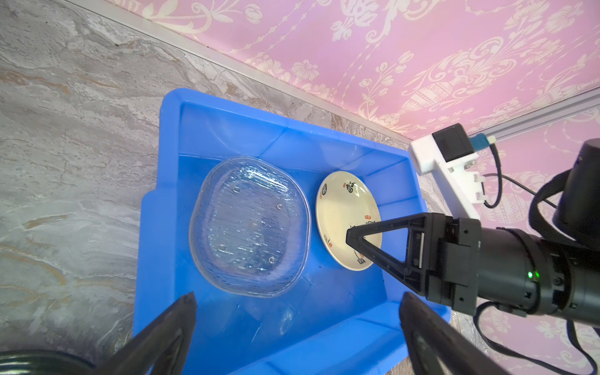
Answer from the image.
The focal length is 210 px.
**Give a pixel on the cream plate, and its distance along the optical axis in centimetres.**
(341, 208), 35.8 centimeters

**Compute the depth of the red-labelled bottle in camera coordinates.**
I can't spot any red-labelled bottle.

